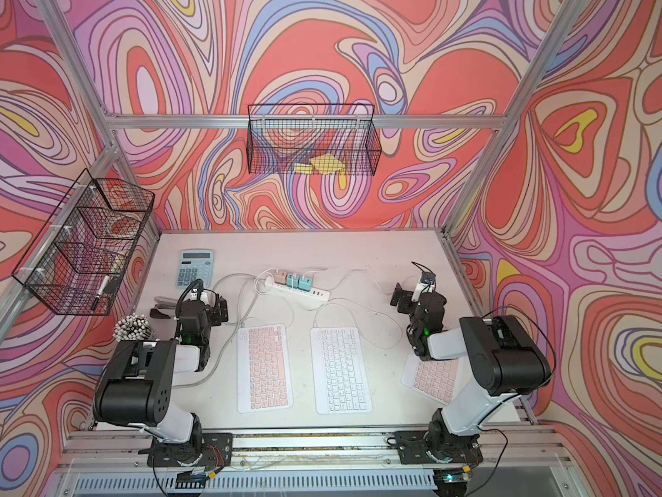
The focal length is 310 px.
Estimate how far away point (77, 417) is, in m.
0.804
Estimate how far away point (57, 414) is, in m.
0.739
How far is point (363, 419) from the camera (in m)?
0.799
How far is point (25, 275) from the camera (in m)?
0.629
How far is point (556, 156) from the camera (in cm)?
76.1
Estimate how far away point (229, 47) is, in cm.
79.2
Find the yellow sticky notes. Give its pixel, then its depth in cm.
(327, 163), 92.6 cm
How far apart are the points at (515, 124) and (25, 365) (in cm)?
140.3
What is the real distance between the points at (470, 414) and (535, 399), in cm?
43.7
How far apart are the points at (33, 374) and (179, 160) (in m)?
0.714
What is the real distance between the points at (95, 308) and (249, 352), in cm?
42.1
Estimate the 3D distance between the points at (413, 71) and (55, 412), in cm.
127.1
